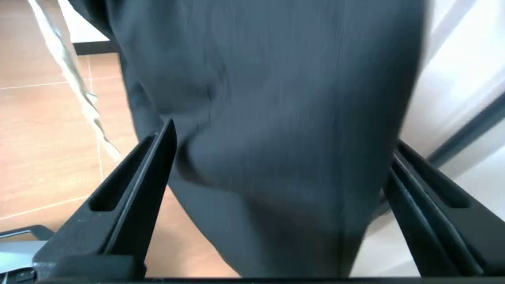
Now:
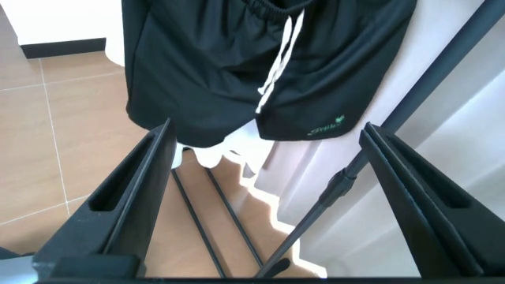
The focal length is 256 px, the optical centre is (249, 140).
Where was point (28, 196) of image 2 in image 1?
[71, 182]
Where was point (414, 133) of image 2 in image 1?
[463, 155]
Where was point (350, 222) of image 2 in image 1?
[382, 240]
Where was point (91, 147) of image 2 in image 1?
[128, 142]
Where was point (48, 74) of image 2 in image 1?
[95, 70]
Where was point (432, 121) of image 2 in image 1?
[485, 145]
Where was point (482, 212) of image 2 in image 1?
on the gripper
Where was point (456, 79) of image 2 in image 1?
out of view
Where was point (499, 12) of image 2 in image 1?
out of view
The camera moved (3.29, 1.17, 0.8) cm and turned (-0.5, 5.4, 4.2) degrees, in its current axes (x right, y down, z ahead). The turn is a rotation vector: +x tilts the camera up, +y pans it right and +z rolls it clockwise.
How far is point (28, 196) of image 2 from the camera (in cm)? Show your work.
Match in image 1: (71, 182)
Lens distortion: small
Without the rotation = (71, 182) rotated by (0.5, -5.4, -4.2) degrees = (37, 198)
Shift in x = 37 - 28 = 9 px, too small to triangulate
Depth ≈ 104.8 cm
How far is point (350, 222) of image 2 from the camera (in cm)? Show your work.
Match in image 1: (382, 240)
Lens distortion: small
Without the rotation = (382, 240) rotated by (0.5, -5.4, -4.2) degrees = (359, 224)
Shift in x = 359 - 350 = 9 px, too small to triangulate
Depth ≈ 79.9 cm
